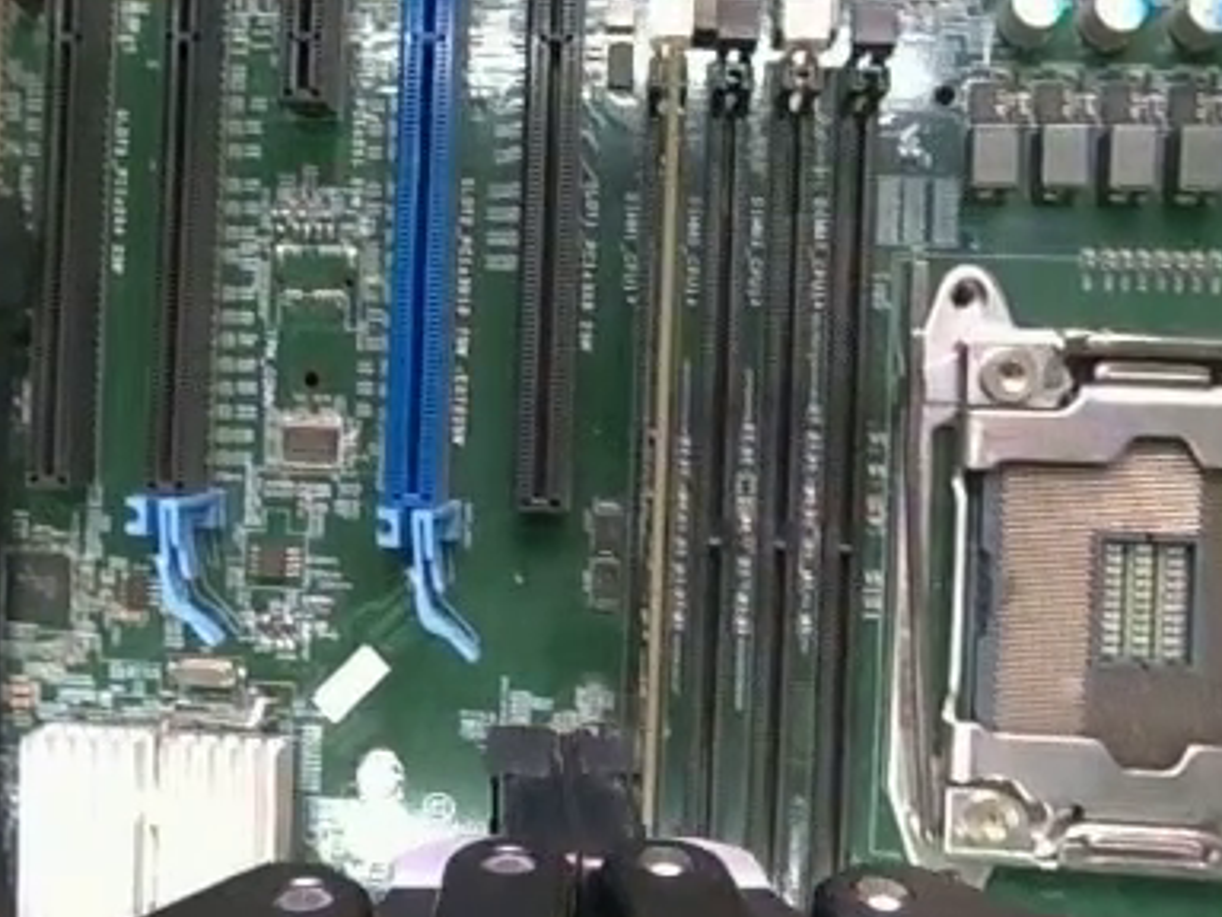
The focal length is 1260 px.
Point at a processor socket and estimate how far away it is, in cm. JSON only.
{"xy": [1153, 526], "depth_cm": 19.5}
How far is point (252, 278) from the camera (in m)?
0.21
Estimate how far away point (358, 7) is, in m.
0.21
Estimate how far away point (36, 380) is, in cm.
21.0
